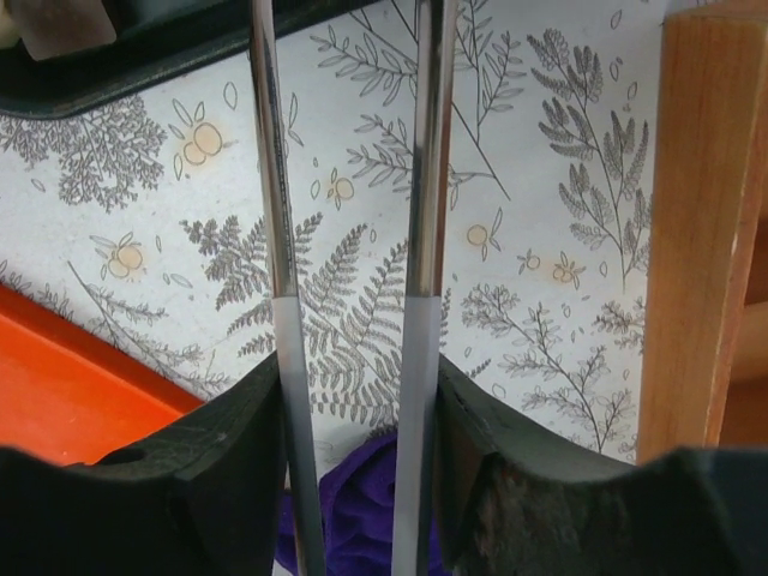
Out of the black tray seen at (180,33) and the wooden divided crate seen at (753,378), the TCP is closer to the black tray.
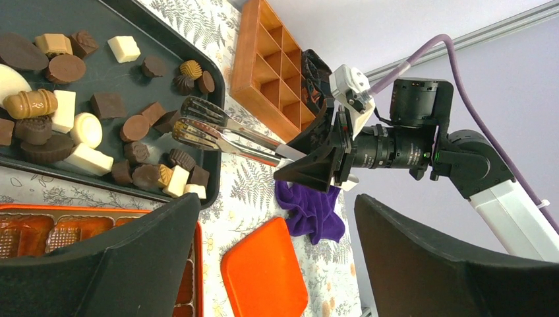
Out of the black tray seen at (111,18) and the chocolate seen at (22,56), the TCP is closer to the chocolate.
